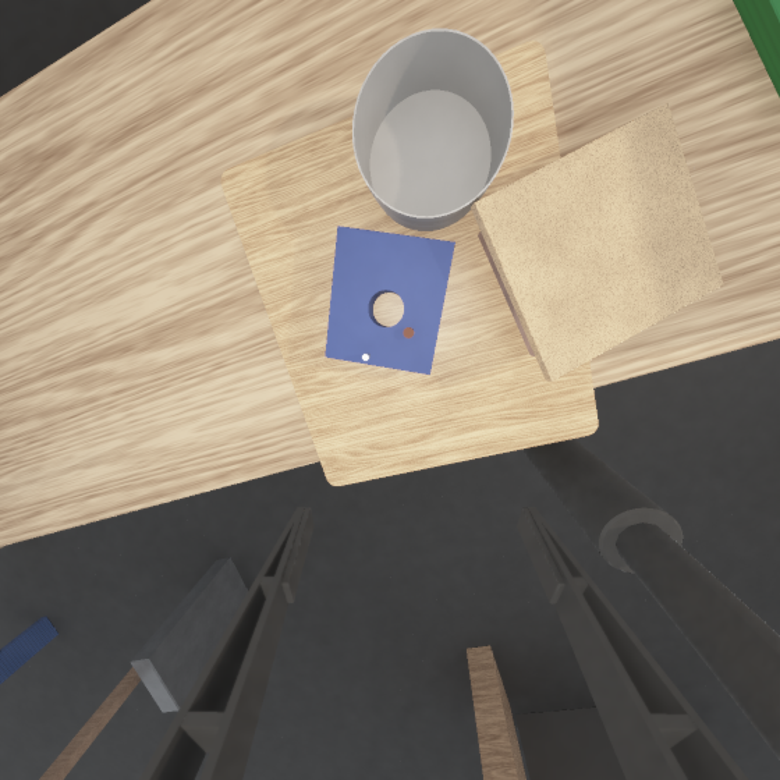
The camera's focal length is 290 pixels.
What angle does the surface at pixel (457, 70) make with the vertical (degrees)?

5

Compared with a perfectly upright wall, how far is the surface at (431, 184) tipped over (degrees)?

90

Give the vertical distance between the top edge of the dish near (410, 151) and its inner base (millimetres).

53

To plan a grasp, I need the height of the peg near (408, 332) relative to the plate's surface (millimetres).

6

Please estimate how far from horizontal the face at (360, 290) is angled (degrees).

0

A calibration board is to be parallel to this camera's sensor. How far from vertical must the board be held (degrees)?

75

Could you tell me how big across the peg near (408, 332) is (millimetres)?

11

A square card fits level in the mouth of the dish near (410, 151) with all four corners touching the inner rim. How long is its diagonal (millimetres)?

126

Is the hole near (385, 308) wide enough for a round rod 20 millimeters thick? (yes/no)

yes

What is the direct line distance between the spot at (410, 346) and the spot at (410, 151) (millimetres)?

189

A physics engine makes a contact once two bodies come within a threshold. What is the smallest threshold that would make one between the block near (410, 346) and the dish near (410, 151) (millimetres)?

10

